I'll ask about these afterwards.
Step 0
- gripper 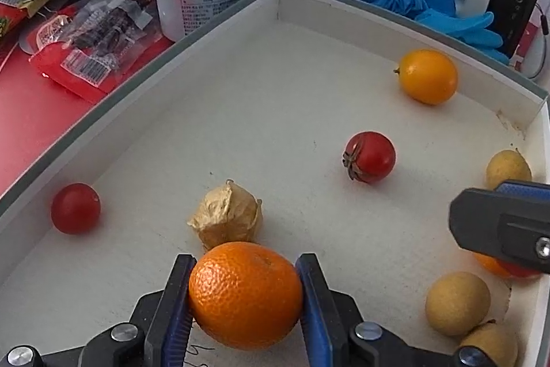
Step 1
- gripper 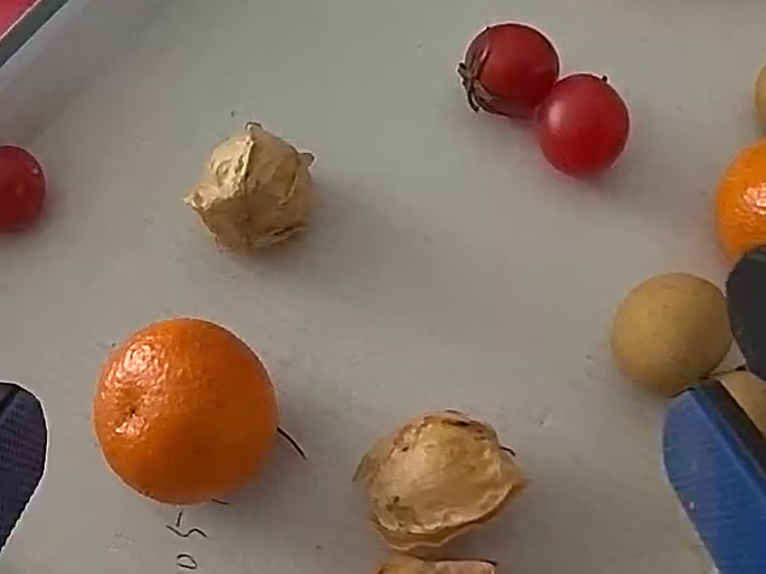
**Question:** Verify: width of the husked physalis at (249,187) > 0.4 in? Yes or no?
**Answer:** yes

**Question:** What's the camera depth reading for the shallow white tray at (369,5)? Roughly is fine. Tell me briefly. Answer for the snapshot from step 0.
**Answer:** About 8 in from the camera.

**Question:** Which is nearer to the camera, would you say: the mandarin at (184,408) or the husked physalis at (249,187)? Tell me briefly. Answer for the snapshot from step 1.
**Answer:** That would be the mandarin.

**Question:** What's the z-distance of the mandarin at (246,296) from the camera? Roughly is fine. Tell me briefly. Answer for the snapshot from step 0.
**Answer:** About 4 in.

